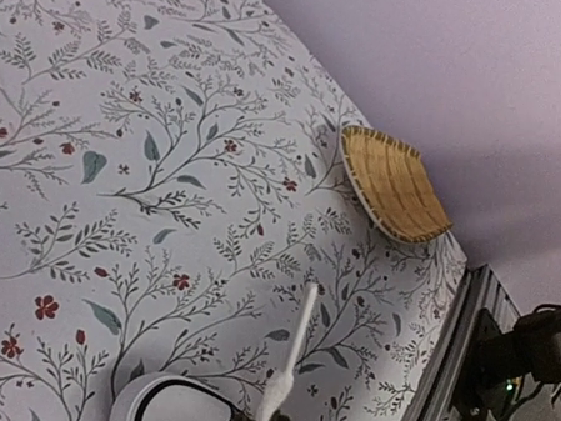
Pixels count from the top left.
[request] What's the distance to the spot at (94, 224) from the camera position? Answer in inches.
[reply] Roughly 11.4 inches.
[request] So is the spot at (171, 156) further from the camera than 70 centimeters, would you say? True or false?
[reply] False
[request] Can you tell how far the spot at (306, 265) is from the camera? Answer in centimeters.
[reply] It's about 40.4 centimeters away.
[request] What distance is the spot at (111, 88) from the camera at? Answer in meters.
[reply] It's about 0.361 meters away.
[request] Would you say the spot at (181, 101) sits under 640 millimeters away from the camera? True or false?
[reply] True
